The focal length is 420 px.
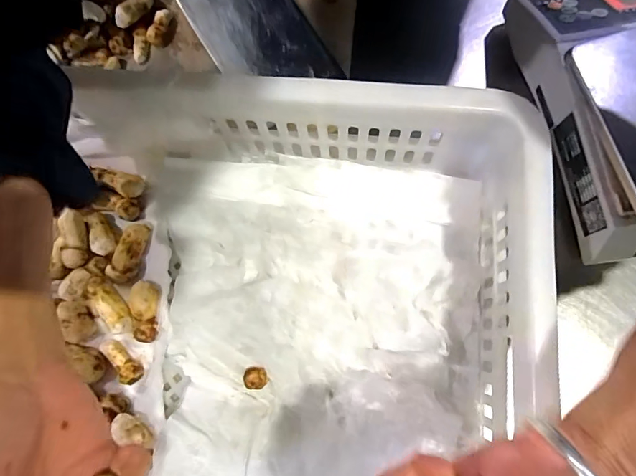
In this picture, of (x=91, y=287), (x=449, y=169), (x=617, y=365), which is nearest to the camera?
(x=617, y=365)

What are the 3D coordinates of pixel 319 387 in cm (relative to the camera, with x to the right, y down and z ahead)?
(0.1, 11.6, 32.4)

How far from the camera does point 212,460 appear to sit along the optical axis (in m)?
0.313

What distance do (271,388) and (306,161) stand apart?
19.1 centimetres

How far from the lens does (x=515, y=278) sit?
0.900 feet

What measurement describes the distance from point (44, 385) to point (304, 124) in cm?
23.3

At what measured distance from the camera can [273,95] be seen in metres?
0.301

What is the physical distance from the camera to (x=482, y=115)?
0.281 metres

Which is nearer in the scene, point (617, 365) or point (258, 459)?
point (617, 365)

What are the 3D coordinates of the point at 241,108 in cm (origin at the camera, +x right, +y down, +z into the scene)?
(-5.6, -9.5, 31.3)

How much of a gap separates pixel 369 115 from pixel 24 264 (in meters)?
0.233

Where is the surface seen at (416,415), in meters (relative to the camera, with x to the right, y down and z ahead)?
(0.072, 0.130, 0.304)

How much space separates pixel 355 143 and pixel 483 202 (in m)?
0.116

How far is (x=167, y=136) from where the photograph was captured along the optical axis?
31.3 cm

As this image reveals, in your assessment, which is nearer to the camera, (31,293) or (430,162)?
(31,293)

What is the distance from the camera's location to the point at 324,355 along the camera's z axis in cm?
34.2

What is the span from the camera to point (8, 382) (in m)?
0.199

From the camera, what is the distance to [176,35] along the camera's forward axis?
42.4 cm

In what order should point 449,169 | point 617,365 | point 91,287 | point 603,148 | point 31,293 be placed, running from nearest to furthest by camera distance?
point 617,365, point 31,293, point 603,148, point 91,287, point 449,169

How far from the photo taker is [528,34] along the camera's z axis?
36.1 cm

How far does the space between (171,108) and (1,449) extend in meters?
0.221

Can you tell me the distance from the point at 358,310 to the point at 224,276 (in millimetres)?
112

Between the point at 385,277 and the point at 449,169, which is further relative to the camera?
the point at 449,169
